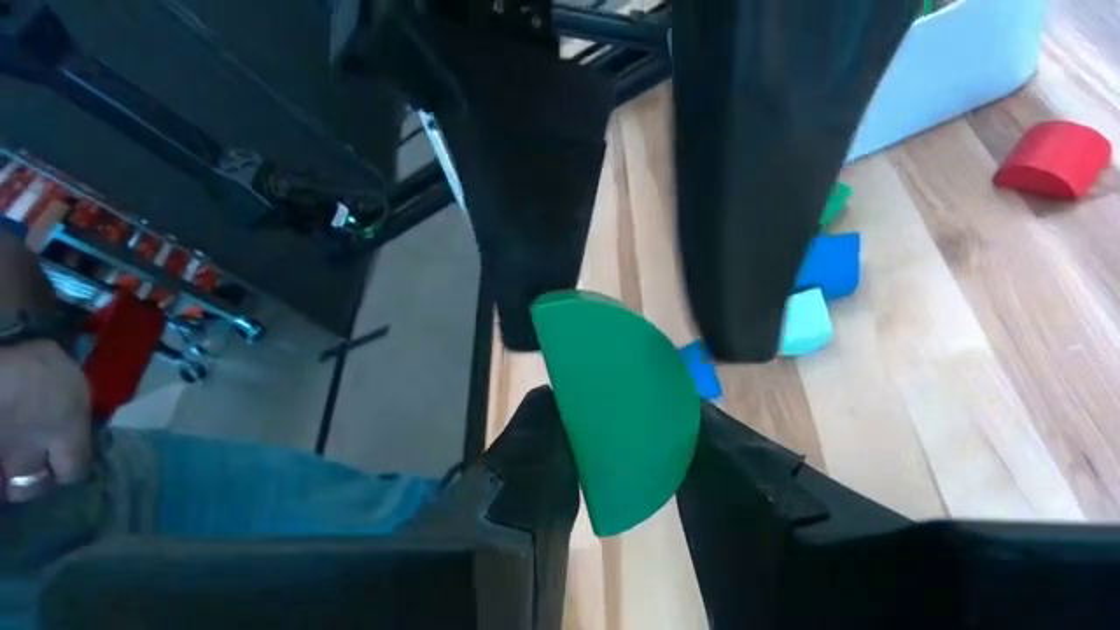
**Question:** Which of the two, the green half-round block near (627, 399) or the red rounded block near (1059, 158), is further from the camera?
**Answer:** red rounded block

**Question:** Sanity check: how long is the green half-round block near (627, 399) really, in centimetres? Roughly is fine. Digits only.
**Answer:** 4

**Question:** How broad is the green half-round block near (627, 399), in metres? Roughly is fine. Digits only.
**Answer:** 0.02

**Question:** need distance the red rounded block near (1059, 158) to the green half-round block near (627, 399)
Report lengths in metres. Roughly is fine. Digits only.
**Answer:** 0.31

